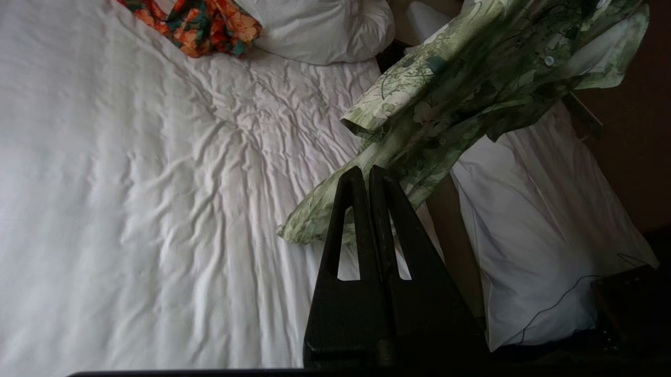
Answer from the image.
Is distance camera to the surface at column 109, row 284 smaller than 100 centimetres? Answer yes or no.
Yes

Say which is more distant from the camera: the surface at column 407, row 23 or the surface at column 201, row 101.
surface at column 407, row 23

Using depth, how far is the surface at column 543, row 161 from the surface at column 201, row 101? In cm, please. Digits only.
163.3

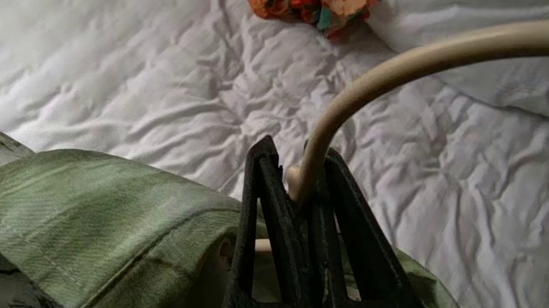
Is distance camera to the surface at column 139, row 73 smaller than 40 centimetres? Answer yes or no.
No

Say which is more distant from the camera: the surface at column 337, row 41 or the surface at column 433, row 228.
surface at column 337, row 41

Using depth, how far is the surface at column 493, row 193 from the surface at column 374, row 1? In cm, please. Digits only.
39.6

